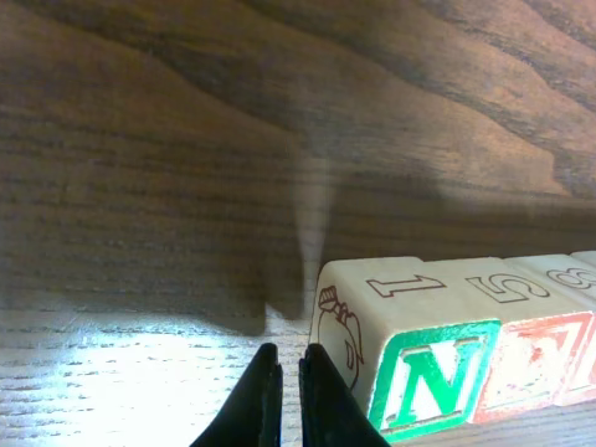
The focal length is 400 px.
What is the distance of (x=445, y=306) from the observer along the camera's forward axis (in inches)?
3.45

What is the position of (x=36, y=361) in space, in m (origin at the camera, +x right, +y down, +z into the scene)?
(-0.056, 0.030, 0.084)

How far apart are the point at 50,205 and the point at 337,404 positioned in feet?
0.205

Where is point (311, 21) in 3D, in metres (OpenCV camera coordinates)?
(0.003, -0.040, 0.079)

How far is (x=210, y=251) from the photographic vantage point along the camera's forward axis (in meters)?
0.089

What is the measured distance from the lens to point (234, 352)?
102mm

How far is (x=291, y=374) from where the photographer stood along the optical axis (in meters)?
0.111

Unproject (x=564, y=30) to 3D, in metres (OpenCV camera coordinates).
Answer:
(0.067, -0.048, 0.102)

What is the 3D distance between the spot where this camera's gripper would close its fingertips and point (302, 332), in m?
0.014

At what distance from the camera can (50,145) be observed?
70 mm

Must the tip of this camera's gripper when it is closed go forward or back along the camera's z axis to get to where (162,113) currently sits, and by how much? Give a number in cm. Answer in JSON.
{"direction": "back", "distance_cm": 2.0}

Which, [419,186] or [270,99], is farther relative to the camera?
[419,186]

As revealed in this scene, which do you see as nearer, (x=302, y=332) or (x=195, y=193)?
(x=195, y=193)

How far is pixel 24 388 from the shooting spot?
3.34 inches

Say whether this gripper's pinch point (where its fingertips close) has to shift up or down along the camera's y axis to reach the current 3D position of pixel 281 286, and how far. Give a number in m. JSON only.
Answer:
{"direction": "up", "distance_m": 0.018}

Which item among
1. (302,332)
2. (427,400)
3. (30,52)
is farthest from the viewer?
(302,332)

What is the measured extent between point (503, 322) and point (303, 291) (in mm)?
45

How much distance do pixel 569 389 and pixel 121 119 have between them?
12.7 cm

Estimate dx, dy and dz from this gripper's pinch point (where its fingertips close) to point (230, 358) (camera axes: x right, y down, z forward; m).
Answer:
(-0.014, 0.000, 0.007)

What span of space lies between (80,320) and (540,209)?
0.421 ft

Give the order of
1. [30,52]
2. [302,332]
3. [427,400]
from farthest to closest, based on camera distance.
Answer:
[302,332], [427,400], [30,52]

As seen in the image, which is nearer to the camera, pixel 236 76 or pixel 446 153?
pixel 236 76

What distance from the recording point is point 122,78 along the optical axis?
0.071 metres

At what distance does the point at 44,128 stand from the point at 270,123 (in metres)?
0.042

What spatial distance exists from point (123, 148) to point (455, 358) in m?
0.078

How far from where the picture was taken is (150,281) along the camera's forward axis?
86mm

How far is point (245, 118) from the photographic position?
0.081 metres
